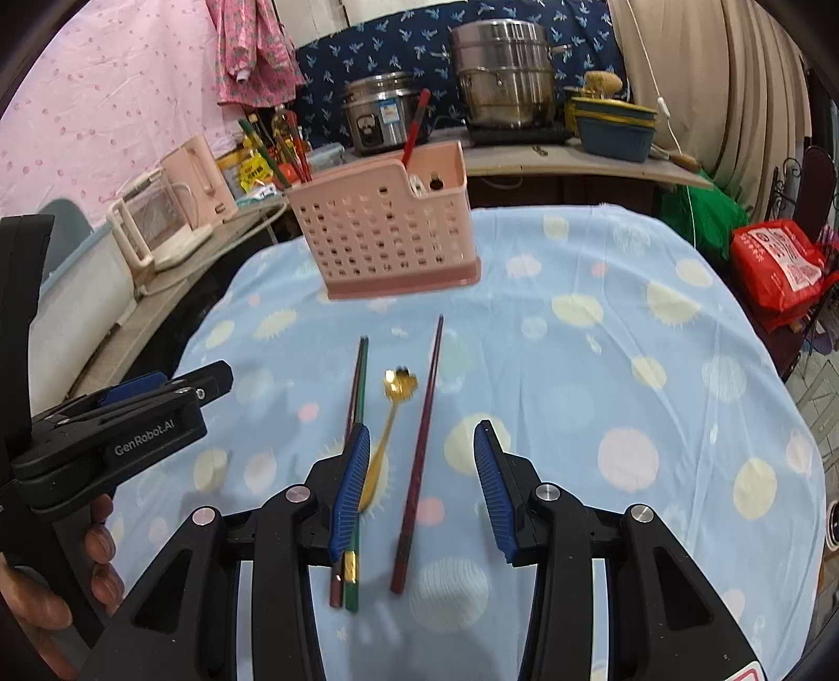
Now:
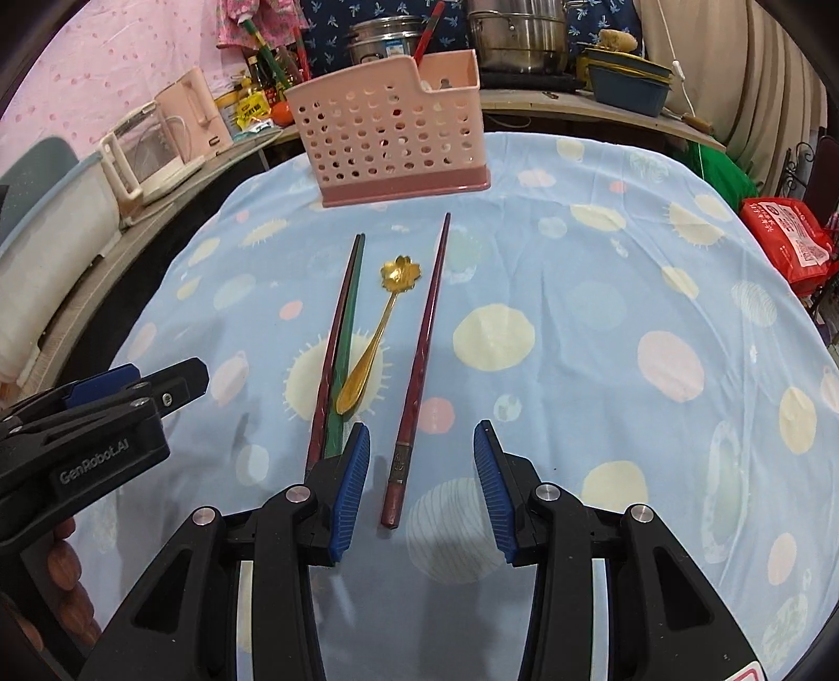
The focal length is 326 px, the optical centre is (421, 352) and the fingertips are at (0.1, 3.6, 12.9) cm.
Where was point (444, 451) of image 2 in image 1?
[439, 537]
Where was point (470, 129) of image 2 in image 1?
[458, 229]
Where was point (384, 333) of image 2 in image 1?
[388, 441]
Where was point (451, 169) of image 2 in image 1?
[443, 267]
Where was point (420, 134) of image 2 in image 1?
[413, 236]
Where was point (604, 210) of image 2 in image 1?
[584, 300]
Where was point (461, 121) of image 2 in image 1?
[450, 222]
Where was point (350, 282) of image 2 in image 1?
[358, 386]
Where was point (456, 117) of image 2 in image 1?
[445, 219]
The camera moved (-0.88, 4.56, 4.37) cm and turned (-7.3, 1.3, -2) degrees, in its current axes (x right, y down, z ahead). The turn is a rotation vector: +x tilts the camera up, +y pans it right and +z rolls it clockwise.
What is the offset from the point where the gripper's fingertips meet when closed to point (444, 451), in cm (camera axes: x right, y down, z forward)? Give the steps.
Match in image 1: (439, 537)
Lens distortion: too large to triangulate
Depth by eye ≈ 14.5 cm
Right of the camera ≈ 1.1 cm
Down from the camera ≈ 4.6 cm
From the fingertips = (right, down, depth) - fingertips = (1.1, 4.6, 14.5) - (0.1, 3.6, 12.9) = (1.0, 1.0, 1.6) cm
Between the fingers? maybe
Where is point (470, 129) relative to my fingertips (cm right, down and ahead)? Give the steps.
Match in image 1: (458, 229)
Lens distortion: too large to triangulate
Depth by eye ≈ 24.3 cm
Right of the camera ≈ 4.4 cm
Down from the camera ≈ -20.2 cm
From the fingertips = (right, down, depth) - fingertips = (4.4, -20.2, 24.3) - (0.1, 3.6, 12.9) = (4.3, -23.8, 11.4) cm
Between the fingers? no
